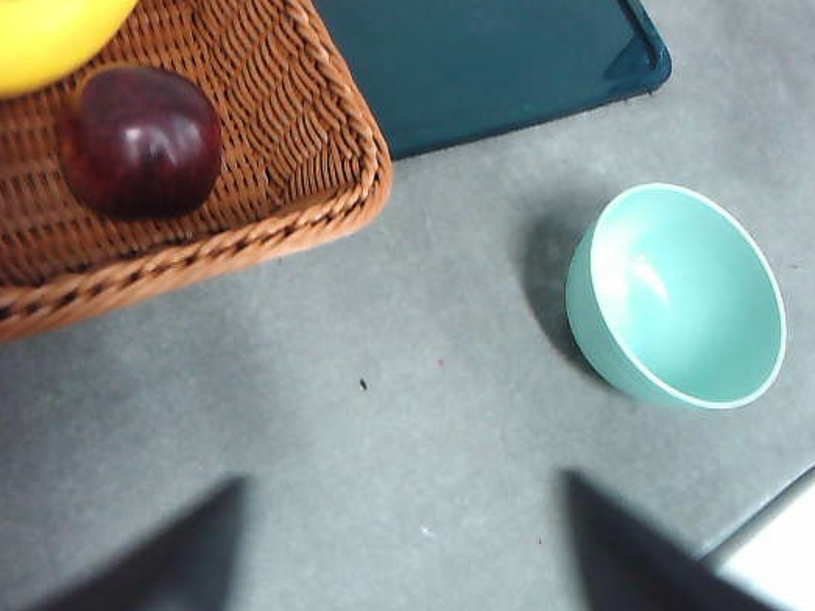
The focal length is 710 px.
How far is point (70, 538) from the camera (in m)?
0.268
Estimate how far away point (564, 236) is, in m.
0.412
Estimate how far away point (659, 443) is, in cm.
38.8
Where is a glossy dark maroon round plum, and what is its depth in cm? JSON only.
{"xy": [141, 141], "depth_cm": 26.3}
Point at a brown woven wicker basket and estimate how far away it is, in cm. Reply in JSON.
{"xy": [273, 236], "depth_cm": 27.1}
